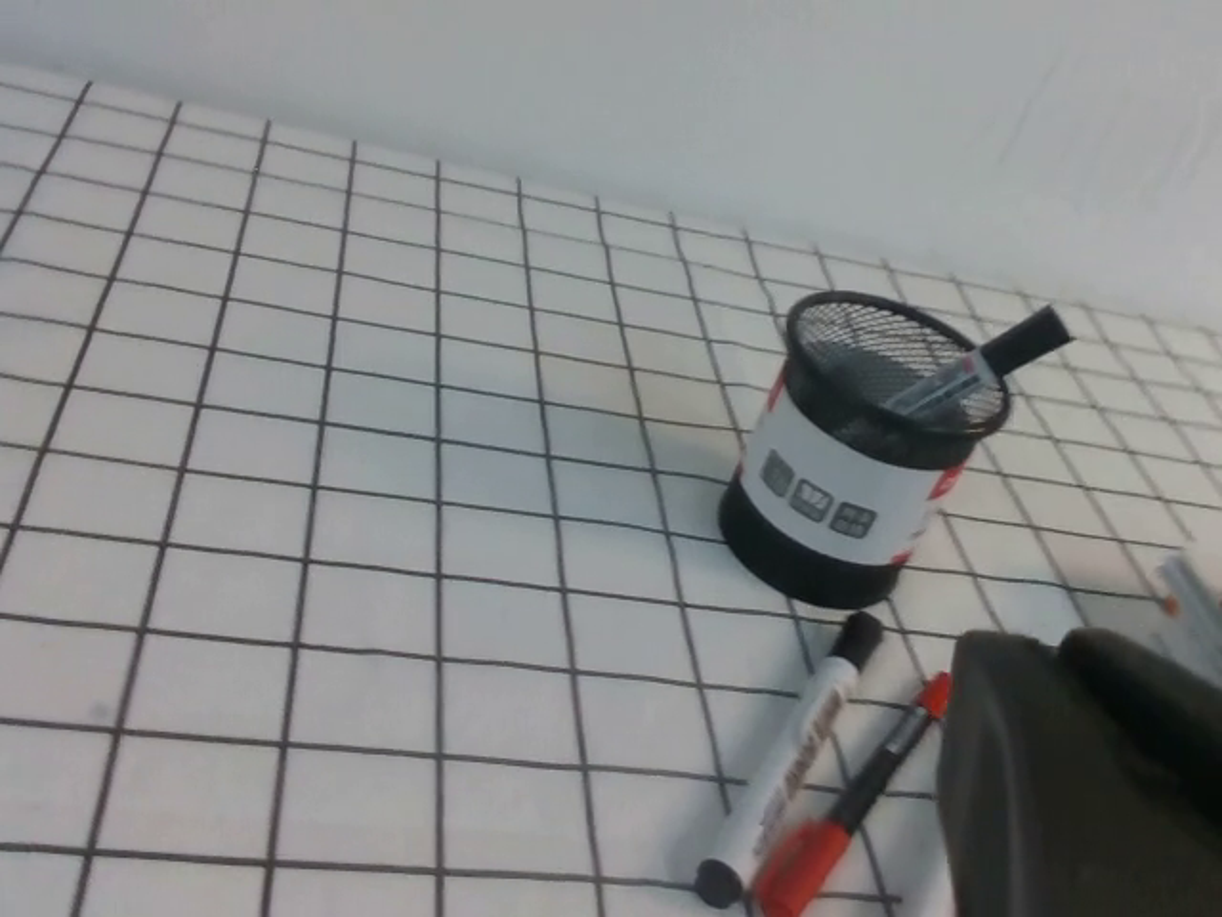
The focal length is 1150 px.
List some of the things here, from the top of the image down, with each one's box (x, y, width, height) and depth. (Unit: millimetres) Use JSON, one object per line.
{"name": "black mesh pen holder", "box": [718, 292, 292, 316], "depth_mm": 438}
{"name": "white marker with black cap", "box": [884, 306, 189, 112], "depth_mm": 438}
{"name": "white marker with black cap", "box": [695, 611, 187, 296], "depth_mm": 362}
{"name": "red marker", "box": [754, 672, 197, 245], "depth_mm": 361}

